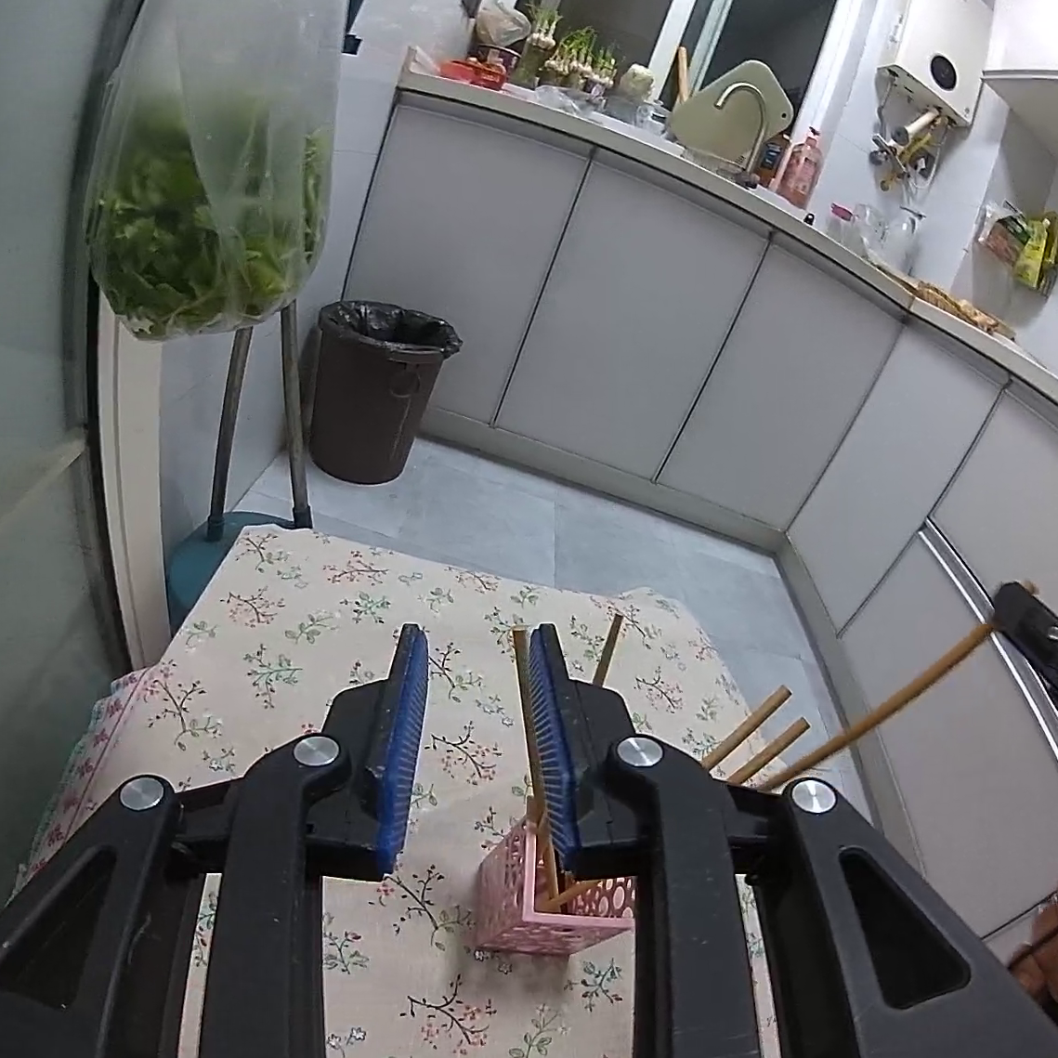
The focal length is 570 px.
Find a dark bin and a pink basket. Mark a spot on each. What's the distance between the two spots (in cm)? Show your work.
Dark bin: pixel (381, 355), depth ≈ 94.6 cm
Pink basket: pixel (510, 874), depth ≈ 27.3 cm
Difference across the image ≈ 49.8 cm
Depth difference = 94.6 - 27.3 = 67.3 cm
Distance = √(difference across the image² + depth difference²) = √(49.8² + 67.3²) = 83.7 cm
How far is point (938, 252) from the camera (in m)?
1.170
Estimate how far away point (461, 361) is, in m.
1.212
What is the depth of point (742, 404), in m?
1.187
